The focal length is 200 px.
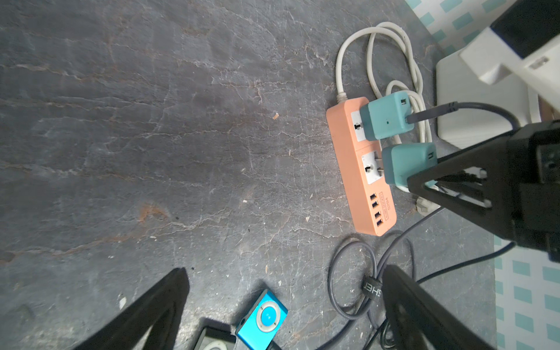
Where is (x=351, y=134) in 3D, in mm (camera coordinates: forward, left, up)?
(226, -80, 38)

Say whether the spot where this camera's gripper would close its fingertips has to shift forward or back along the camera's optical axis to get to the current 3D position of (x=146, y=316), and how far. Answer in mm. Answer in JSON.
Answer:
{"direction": "back", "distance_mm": 23}

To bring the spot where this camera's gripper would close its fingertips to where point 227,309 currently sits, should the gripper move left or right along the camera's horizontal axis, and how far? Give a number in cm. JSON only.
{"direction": "left", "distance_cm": 4.8}

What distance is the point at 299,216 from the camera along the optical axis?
21.5 centimetres

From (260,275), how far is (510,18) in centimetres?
25.5

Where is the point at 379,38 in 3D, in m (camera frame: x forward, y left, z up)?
(0.326, -0.162, 0.206)

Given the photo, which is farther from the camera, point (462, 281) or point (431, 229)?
point (462, 281)

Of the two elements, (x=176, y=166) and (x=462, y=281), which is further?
(x=462, y=281)

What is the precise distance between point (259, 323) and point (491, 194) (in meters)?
0.205

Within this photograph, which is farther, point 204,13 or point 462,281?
point 462,281

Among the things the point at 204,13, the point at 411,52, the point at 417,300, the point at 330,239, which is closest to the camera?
the point at 417,300

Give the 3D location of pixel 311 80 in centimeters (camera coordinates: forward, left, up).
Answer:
(24.2, -3.6, 10.4)

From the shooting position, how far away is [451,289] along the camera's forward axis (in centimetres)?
38.0

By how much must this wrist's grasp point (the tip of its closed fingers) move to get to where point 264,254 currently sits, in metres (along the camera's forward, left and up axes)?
(0.096, 0.017, -0.027)

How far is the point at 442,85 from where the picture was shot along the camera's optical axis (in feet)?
1.315

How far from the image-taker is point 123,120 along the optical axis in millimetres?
144

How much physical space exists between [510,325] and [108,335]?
0.841 meters

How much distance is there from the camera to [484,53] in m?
0.136

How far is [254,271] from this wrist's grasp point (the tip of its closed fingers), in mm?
101

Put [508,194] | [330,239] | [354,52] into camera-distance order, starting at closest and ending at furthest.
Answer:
[508,194] < [330,239] < [354,52]

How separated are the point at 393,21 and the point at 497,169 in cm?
33.6

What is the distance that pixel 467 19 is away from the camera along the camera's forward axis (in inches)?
17.13

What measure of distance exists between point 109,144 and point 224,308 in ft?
0.494

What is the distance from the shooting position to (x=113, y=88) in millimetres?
142

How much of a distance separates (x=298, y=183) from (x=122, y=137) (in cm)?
15.9

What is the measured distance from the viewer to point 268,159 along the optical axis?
0.202 metres

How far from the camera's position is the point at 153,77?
155 millimetres
